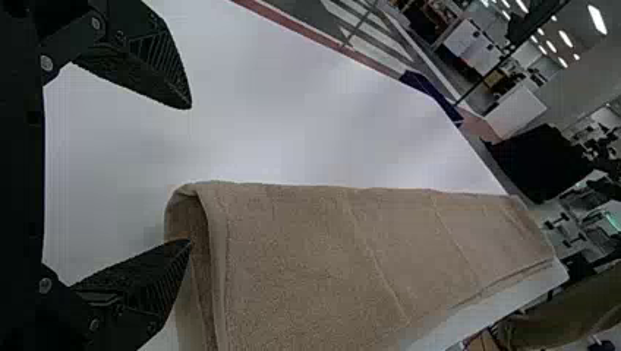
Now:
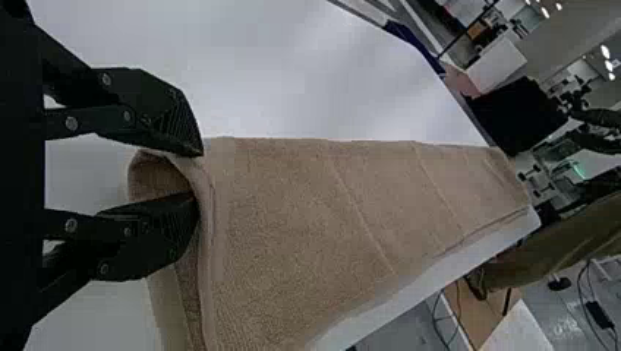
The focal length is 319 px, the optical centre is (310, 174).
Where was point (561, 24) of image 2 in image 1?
[580, 72]
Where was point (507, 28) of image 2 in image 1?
[525, 77]
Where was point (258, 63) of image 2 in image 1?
[282, 115]
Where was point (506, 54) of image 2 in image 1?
[524, 102]
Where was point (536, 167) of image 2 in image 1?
[564, 216]
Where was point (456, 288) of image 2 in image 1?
[480, 343]
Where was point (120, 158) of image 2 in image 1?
[162, 199]
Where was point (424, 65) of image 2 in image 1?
[438, 114]
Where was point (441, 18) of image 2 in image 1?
[458, 68]
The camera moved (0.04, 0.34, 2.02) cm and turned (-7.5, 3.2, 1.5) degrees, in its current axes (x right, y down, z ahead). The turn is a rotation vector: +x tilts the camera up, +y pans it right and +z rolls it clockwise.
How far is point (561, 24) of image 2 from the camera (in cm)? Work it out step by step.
Same point in image 1: (580, 72)
Lens distortion: small
With the camera's turn undone = (580, 72) rotated by (7.5, -3.2, -1.5) degrees = (560, 23)
Shift in x = 560 - 561 = -1 px, too small to triangulate
Depth by eye: about 561.3 cm
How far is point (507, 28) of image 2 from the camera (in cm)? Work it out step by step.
Same point in image 1: (525, 77)
Lens distortion: small
With the camera's turn undone = (525, 77) rotated by (7.5, -3.2, -1.5) degrees = (507, 28)
Shift in x = 507 - 507 = 0 px, too small to triangulate
Depth by eye: about 645.8 cm
